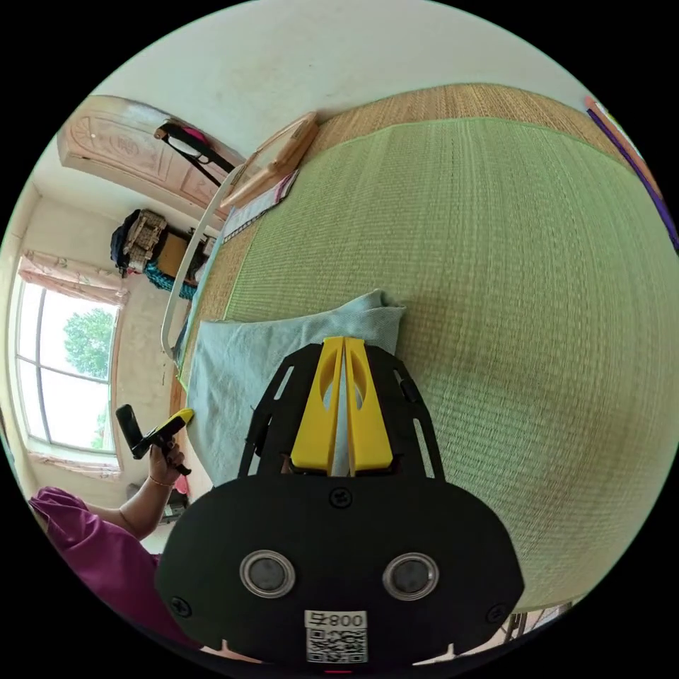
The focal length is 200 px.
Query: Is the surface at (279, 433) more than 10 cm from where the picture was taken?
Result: no
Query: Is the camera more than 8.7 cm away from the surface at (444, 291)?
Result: yes
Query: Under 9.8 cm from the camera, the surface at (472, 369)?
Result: no
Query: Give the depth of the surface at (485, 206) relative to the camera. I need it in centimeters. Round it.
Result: 17 cm
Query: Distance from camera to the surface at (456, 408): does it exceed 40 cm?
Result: no
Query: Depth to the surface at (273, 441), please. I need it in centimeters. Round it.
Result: 6 cm
